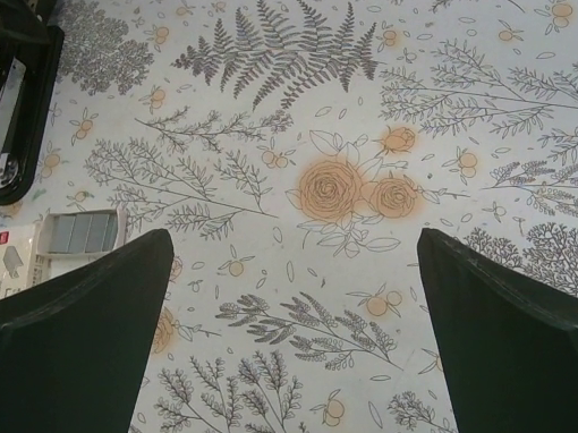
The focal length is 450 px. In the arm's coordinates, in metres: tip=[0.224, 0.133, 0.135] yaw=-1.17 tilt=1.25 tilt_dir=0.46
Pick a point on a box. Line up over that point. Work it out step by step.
Box: pixel (19, 268)
Going straight down, the gripper lands at: (336, 291)
Offset right in the picture ≈ -0.205 m
Offset up in the picture ≈ 0.015 m
Picture right, in the arm's axes = (cos(yaw), sin(yaw)) = (cos(-1.17), sin(-1.17)) = (0.390, -0.921)
Picture up, in the arm's axes = (-sin(yaw), cos(yaw)) = (0.921, 0.390)
Move = offset right × picture right + offset up × picture up = -0.205 × (0.390, -0.921) + 0.015 × (0.921, 0.390) = (-0.066, 0.195) m
Target = tip + move = (0.224, 0.133) + (-0.066, 0.195) = (0.158, 0.328) m
Length of the move = √((-0.066)² + 0.195²) = 0.206 m
Lined up to begin with (within 0.02 m)? 0.206 ≥ 0.02, so no
